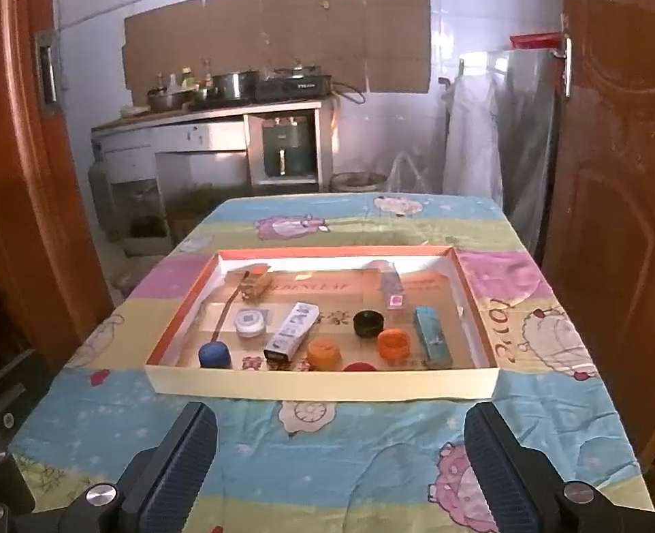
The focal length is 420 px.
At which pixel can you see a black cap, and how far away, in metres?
[369,323], 0.402 metres

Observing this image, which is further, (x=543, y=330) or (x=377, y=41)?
(x=377, y=41)

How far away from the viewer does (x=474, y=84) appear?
138.3 cm

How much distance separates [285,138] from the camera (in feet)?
6.281

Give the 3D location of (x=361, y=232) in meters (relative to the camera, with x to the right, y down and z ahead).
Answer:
(0.051, -0.051, 0.634)

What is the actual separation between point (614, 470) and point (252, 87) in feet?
6.523

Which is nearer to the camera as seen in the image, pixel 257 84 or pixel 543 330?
pixel 543 330

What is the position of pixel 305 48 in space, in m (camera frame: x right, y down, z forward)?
(-0.128, -1.181, 2.062)

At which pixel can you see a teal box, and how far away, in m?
(434, 335), 0.379 m

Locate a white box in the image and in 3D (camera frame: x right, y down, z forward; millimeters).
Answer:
[292,332], at (-33, 62, 395)

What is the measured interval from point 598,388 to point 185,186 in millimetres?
2173

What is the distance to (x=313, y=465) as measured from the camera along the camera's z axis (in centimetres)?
27.6

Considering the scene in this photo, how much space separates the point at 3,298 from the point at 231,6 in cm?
224.1

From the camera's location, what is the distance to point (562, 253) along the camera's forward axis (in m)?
1.071

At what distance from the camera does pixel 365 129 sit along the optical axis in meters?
2.198

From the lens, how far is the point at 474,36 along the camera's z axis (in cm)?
191.3

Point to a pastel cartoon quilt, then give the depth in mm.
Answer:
(352,512), 238 mm

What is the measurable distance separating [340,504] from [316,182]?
5.888 feet

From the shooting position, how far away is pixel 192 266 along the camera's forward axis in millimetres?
575

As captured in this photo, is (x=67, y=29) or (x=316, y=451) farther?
(x=67, y=29)

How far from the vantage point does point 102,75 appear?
2.231m

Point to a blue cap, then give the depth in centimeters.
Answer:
[214, 354], 37.4 centimeters

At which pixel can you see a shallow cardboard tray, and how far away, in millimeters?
(325, 381), 320 millimeters
